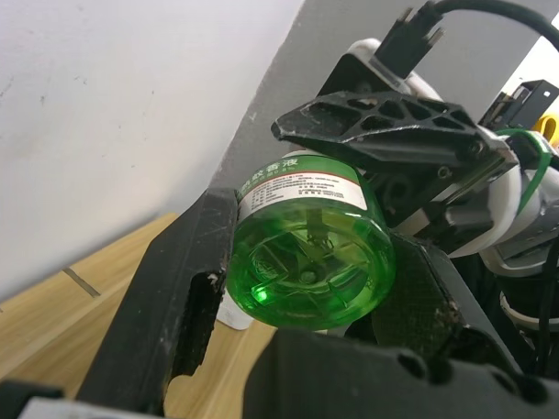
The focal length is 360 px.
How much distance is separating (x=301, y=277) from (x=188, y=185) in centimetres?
53.1

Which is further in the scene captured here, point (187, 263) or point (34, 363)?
point (34, 363)

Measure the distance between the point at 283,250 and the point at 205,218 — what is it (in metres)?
0.020

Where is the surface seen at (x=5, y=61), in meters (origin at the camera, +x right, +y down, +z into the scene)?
(-0.196, -0.106, 0.254)

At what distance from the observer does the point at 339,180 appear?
0.089m

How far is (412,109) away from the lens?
0.372 ft

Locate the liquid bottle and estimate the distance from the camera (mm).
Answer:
[307,251], 85 mm

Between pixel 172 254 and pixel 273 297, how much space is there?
0.033 m

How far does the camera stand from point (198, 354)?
71 mm

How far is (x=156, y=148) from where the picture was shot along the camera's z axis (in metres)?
0.470

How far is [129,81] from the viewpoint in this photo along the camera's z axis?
378 mm

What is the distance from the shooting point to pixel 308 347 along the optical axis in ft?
0.178

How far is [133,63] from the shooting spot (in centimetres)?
37.4

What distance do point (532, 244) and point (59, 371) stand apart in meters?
0.384

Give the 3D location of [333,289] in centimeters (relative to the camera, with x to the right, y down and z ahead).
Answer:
(1.3, 2.0, 9.0)

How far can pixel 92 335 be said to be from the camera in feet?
1.192

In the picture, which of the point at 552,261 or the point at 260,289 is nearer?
the point at 260,289

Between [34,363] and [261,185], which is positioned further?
[34,363]
